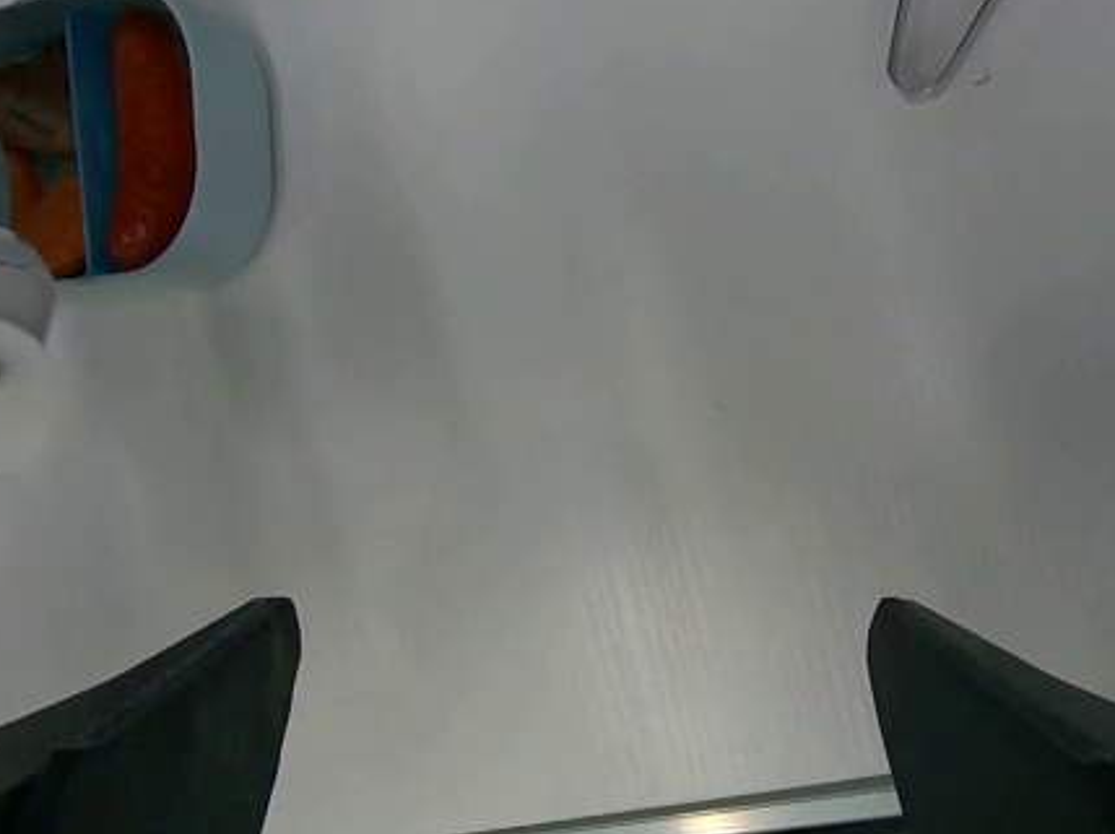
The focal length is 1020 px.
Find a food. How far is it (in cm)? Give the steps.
Pixel: (152, 61)
Endpoints: (150, 261), (157, 15)
Apparent size = sqrt((157 - 150)^2 + (261 - 15)^2) = 246 px
Actual size: about 8.7 cm
Distance = focal length * actual size / apparent size = 1020 * 8.7 / 246 = 36.1 cm
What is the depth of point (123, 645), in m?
0.42
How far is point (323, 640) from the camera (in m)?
0.38
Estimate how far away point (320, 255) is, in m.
0.36
